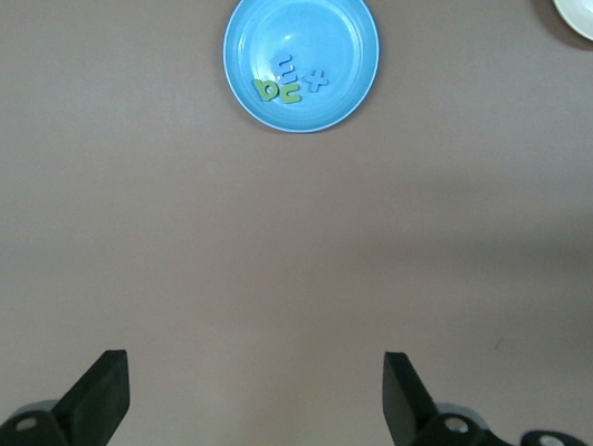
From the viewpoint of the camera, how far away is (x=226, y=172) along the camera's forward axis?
60.6 cm

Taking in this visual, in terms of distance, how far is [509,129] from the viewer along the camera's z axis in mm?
590

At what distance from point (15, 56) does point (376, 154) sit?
51.8 centimetres

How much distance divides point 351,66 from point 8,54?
1.545 ft

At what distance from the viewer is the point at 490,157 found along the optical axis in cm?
59.7

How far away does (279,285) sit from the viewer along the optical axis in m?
0.640

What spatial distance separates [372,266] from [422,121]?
8.44 inches

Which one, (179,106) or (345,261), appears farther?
(345,261)

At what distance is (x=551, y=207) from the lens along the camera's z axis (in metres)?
0.611

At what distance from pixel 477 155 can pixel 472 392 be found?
35.9 centimetres

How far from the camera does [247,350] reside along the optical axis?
0.662 metres

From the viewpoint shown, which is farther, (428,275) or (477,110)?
(428,275)

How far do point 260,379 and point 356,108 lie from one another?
0.428 m

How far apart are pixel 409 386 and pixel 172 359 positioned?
607 mm

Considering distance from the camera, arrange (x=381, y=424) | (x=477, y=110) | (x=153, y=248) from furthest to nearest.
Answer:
(x=381, y=424)
(x=153, y=248)
(x=477, y=110)

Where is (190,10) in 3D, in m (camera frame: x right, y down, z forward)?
(-0.141, -0.282, 0.562)

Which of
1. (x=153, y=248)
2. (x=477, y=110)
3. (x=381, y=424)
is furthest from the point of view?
(x=381, y=424)

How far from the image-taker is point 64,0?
1.839 ft

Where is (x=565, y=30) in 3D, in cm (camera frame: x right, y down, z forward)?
(35.0, -25.0, 56.3)

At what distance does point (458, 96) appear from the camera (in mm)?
582

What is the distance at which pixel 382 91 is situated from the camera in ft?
1.906

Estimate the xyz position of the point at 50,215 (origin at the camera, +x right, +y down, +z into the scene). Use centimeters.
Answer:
(-36.1, -1.1, 62.1)

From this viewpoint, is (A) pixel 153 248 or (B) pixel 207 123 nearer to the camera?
(B) pixel 207 123
